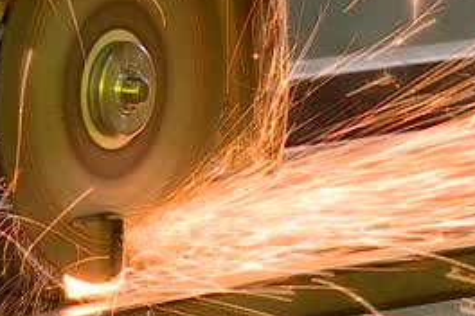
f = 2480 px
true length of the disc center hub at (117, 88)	0.06 m
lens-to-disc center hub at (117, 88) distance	1.23 m
